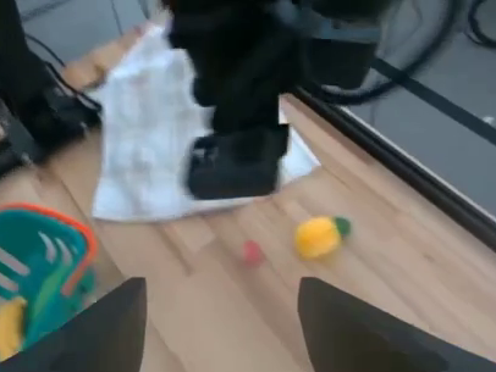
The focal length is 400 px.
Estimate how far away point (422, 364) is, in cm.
6.1
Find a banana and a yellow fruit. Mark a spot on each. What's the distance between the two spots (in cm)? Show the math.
Banana: pixel (7, 322), depth: about 48.9 cm
Yellow fruit: pixel (320, 236), depth: about 47.7 cm
Offset across the image: about 39.8 cm
Depth offset = 48.9 - 47.7 = 1.2 cm
Straight-line distance = sqrt(offset across the image^2 + depth offset^2) = sqrt(39.8^2 + 1.2^2) = 39.8 cm
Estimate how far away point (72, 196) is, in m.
0.613
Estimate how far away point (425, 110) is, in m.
1.622
